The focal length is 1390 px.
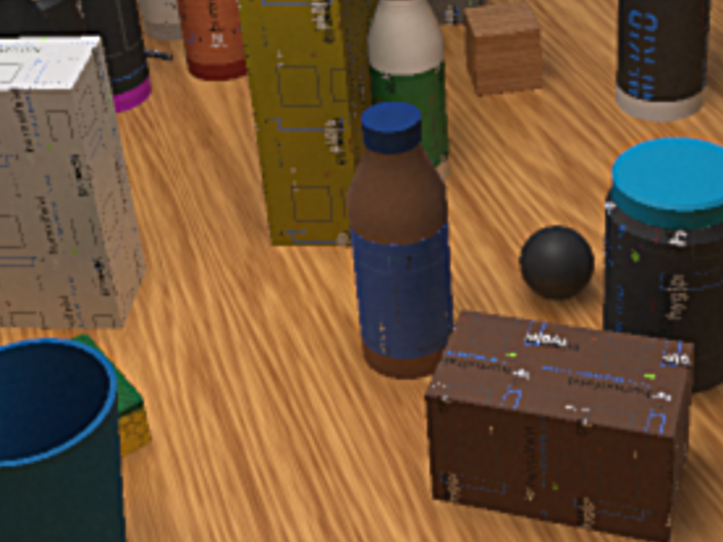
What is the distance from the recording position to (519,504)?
67.6cm

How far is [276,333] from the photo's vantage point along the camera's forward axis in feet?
2.650

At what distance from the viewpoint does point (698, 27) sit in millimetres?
925

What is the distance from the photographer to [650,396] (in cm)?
64.2

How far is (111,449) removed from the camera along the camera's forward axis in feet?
2.043

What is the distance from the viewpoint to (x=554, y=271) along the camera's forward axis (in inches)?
30.93
